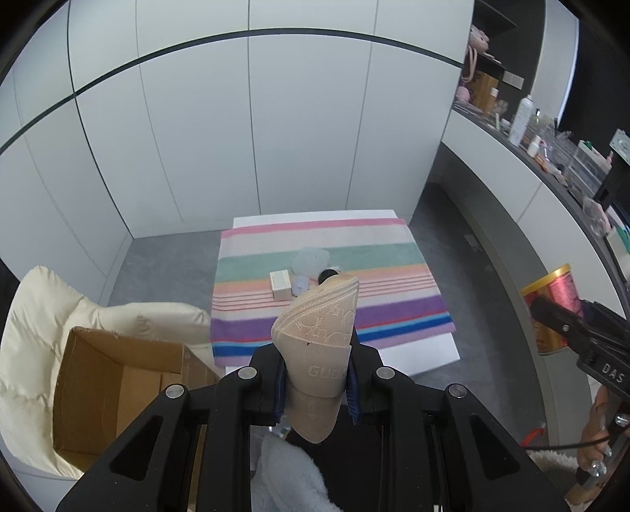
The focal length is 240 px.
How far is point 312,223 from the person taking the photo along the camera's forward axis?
73.7 centimetres

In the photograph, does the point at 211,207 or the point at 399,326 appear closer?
the point at 399,326

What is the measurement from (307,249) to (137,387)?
57.7 cm

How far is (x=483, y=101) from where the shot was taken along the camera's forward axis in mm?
920

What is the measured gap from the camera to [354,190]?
47.44 inches

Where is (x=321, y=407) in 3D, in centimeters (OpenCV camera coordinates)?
(0.3, 5.9, 8.9)

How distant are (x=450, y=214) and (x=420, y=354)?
1.445 meters

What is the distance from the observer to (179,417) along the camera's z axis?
0.182 feet

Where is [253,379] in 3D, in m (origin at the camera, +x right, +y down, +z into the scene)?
(-0.021, 0.039, 0.076)

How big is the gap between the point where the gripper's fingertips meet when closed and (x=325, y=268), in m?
0.476

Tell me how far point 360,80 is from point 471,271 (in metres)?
1.201

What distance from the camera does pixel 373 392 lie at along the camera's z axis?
0.244 ft

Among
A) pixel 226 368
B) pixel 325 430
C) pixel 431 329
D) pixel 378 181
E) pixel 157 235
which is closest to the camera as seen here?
pixel 325 430

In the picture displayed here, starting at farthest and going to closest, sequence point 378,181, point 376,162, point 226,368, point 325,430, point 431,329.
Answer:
1. point 378,181
2. point 376,162
3. point 431,329
4. point 226,368
5. point 325,430

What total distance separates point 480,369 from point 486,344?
0.495 feet

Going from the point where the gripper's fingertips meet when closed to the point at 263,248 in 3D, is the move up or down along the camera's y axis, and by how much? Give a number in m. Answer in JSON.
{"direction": "up", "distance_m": 0.086}

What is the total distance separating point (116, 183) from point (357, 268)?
51.50 inches

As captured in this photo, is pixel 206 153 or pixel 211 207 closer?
pixel 206 153

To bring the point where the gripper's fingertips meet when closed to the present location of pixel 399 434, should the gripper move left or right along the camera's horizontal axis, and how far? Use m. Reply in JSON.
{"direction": "right", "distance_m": 0.024}

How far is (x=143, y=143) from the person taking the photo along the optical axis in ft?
2.664

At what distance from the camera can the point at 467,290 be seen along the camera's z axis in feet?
3.821

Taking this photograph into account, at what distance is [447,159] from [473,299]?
4.009 ft

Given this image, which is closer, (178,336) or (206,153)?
(178,336)

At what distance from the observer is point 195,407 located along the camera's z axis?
0.066 m

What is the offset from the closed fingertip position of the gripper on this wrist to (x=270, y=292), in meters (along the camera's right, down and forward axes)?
(-0.104, 0.026, 0.449)

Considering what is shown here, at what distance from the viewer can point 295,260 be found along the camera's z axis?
0.613 metres

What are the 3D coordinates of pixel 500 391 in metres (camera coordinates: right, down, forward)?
(0.915, 0.610, 0.803)
